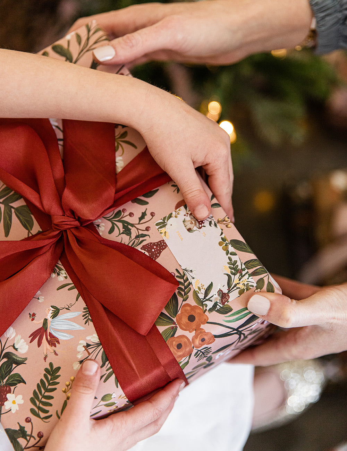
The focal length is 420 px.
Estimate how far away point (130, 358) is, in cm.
26.9
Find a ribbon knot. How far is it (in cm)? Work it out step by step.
Pixel: (64, 222)
Edge pixels: (52, 222), (80, 223)
Apparent size = √((80 − 52)² + (223 − 222)²) = 28 px
True size ≈ 1.9 cm
Distance from the camera = focal length × true size / apparent size = 420 × 1.9 / 28 = 28.5 cm
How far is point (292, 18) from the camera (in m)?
0.389
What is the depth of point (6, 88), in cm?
27.4
